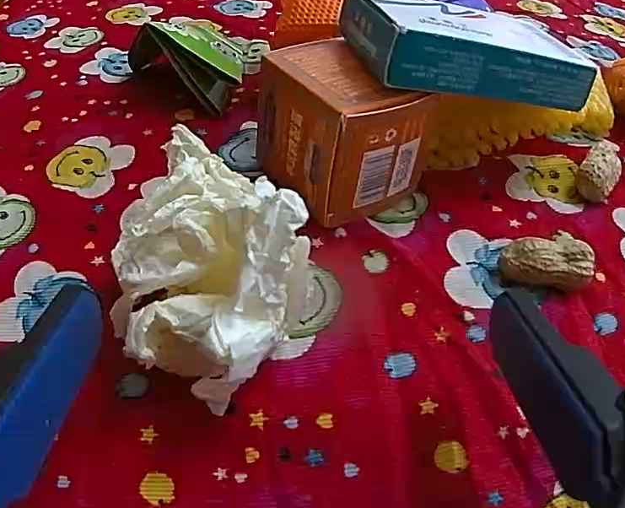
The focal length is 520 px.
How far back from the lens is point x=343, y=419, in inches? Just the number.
5.1
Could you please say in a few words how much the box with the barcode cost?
Sorry, the photo can't tell.
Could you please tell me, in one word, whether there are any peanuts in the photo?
Yes
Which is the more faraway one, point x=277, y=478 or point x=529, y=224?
point x=529, y=224
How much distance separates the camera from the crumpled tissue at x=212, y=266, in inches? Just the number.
4.8
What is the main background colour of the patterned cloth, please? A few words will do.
Bright red
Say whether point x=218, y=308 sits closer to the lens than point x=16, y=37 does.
Yes.
